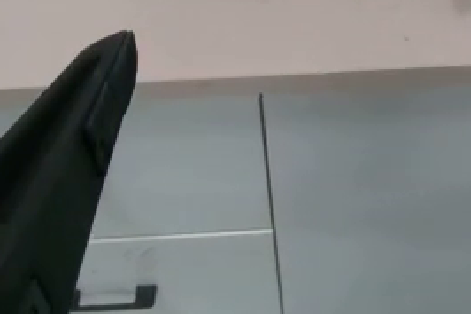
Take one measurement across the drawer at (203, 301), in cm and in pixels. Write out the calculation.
Physical span ~ 21.9 cm
Edges: (81, 309), (279, 297)
Span in the image = sqrt((279 - 81)**2 + (309 - 297)**2) = 198 px
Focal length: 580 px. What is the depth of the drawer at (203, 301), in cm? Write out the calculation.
Depth = focal length * physical span / span in the image = 580 * 21.9 / 198 = 64.2 cm
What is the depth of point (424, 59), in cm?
37.5
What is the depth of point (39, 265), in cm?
8.1
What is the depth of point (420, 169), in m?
0.480
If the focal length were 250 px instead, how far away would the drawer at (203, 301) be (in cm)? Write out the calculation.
Depth = focal length * physical span / span in the image = 250 * 21.9 / 198 = 27.7 cm
